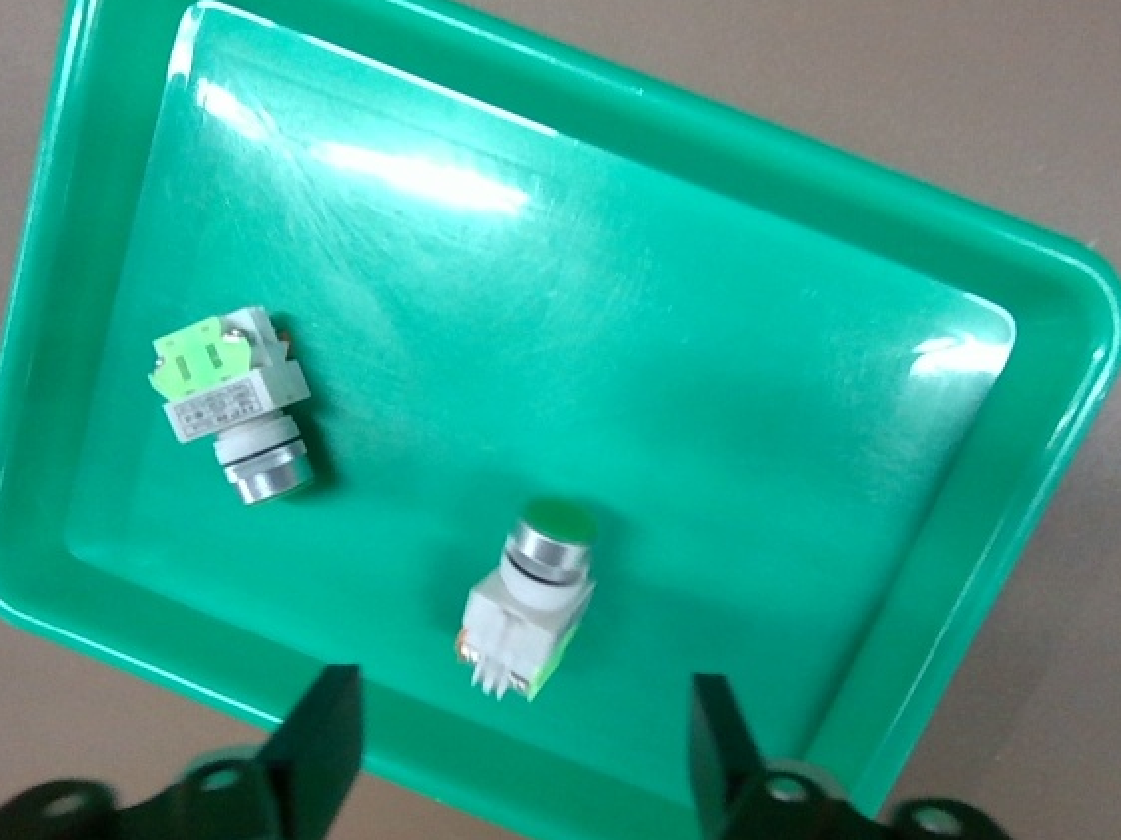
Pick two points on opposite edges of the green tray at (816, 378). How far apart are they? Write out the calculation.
True size ≈ 33.2 cm
Edges: (25, 237), (986, 611)
Size in the image = √((986 - 25)² + (611 - 237)²) = 1031 px
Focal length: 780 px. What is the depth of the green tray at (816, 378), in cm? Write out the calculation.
Distance from the camera = focal length × true size / size in the image = 780 × 33.2 / 1031 = 25.1 cm
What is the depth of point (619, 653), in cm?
28.7
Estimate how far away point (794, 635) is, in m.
0.279
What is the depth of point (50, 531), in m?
0.294
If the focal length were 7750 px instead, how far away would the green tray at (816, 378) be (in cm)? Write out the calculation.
Distance from the camera = focal length × true size / size in the image = 7750 × 33.2 / 1031 = 249.6 cm
